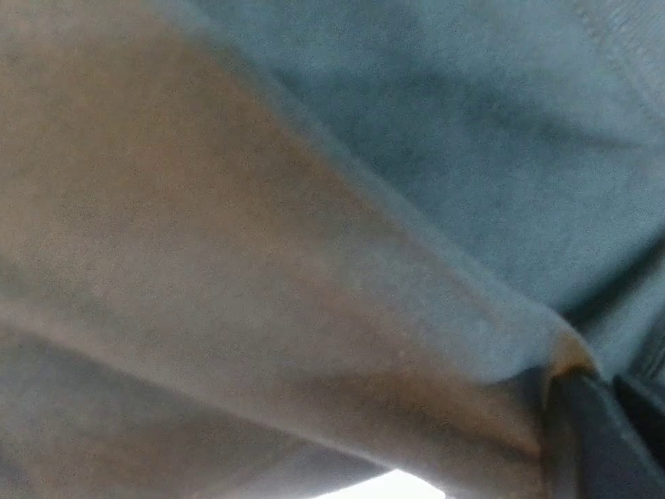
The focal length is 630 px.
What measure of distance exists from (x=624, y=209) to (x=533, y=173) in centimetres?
2.3

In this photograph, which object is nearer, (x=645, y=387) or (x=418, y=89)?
(x=645, y=387)

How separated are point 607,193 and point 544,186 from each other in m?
0.01

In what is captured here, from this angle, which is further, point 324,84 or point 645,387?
point 324,84

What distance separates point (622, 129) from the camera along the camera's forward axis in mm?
133

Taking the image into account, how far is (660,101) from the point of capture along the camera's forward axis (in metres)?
0.13

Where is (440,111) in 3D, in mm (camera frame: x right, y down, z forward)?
(22, -28, 127)

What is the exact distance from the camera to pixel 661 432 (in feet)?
0.29

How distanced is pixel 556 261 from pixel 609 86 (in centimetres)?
3.9

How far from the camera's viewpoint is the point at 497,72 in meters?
0.13

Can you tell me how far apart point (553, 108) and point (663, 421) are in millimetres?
68

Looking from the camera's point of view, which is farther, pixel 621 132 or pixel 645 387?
pixel 621 132

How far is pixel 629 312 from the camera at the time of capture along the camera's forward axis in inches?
5.48

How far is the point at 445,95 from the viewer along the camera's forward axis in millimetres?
127

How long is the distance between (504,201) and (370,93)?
0.119ft

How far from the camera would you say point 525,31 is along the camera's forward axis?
0.411 ft

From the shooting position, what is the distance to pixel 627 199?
5.33 inches

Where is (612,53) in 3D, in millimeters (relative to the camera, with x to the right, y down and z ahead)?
(59, -41, 130)

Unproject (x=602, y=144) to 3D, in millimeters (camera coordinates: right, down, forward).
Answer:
(58, -23, 133)

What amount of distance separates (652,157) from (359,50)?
0.226ft

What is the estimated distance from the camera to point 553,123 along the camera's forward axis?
131 mm
